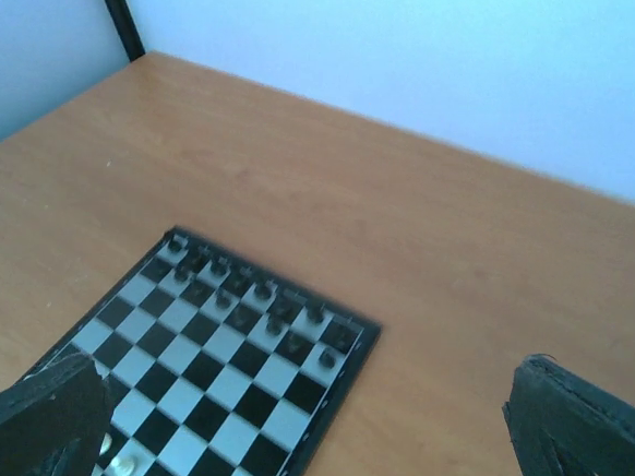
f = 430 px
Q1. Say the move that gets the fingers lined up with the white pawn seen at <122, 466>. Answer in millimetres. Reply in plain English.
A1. Along its own axes, the gripper should go toward the white pawn seen at <122, 466> by 153 mm left and 262 mm down.

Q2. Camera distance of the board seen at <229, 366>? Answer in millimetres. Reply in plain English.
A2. The distance from the camera to the board is 404 mm.

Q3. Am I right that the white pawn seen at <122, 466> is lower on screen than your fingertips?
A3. Yes.

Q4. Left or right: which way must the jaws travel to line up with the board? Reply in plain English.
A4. Aligning the TCP with the board requires a shift to the left.

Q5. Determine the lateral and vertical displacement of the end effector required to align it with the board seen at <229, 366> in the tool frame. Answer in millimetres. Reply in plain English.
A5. The sideways and vertical offset from the gripper's axis to the board seen at <229, 366> is 73 mm left and 223 mm down.

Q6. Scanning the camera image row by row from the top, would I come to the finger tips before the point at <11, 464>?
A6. Yes.

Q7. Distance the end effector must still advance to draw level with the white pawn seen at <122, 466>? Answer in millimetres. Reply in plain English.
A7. Looking down the gripper's axis, the fingertips are behind the white pawn seen at <122, 466> by 158 mm.

